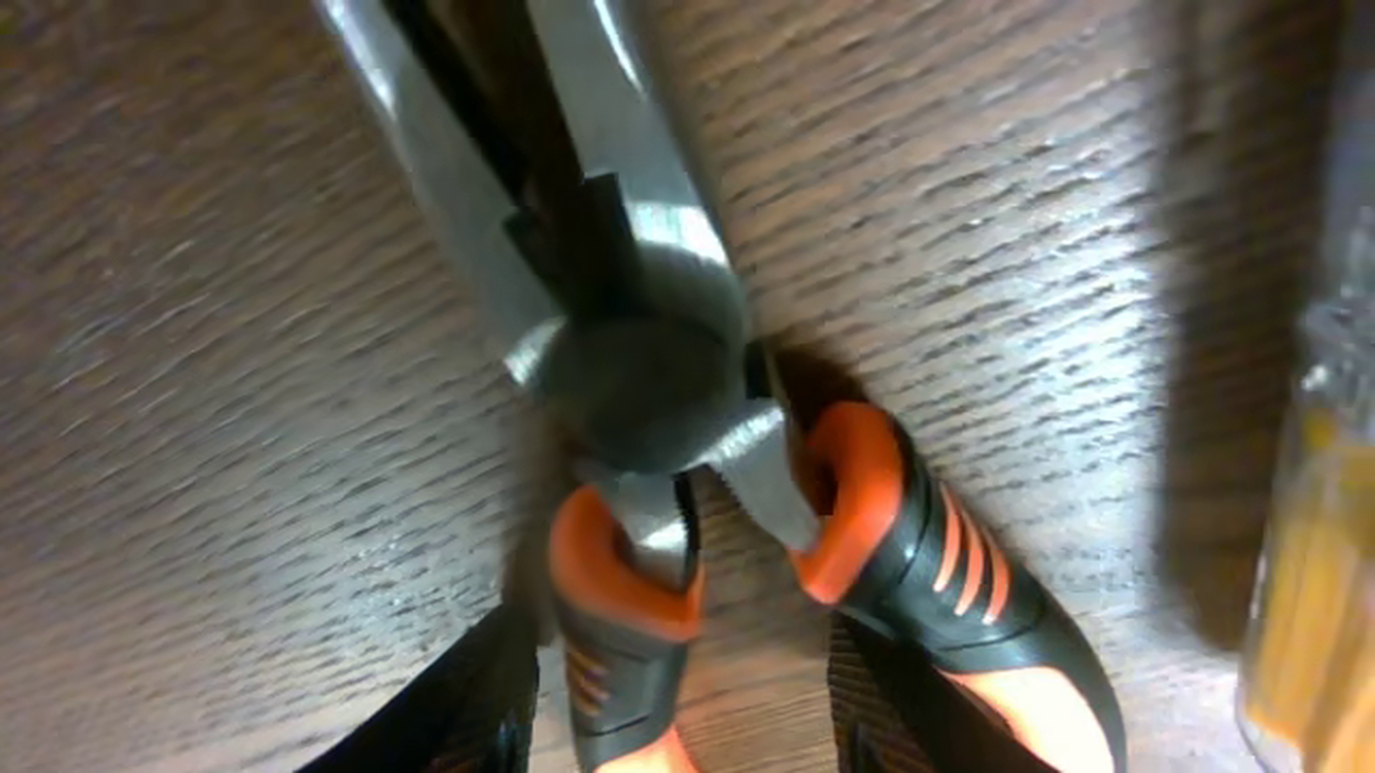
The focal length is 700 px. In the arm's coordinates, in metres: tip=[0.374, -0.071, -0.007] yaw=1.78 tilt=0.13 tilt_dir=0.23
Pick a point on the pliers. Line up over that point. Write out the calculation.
Pliers: pixel (604, 314)
Spot straight below the gripper: (679, 639)
Offset right in the image ≈ -0.006 m
Offset up in the image ≈ 0.053 m
Image right, in the arm's axes = (cos(yaw), sin(yaw)) = (cos(1.78), sin(1.78)) = (-0.208, 0.978)
Image up, in the arm's axes = (-sin(yaw), cos(yaw)) = (-0.978, -0.208)
Move = offset right × image right + offset up × image up = -0.006 × (-0.208, 0.978) + 0.053 × (-0.978, -0.208) = (-0.051, -0.017) m
New position = tip + move = (0.374, -0.071) + (-0.051, -0.017) = (0.323, -0.088) m
Distance to move = √((-0.051)² + (-0.017)²) = 0.054 m
Lined up before the move (within 0.02 m)? 0.054 ≥ 0.02, so no
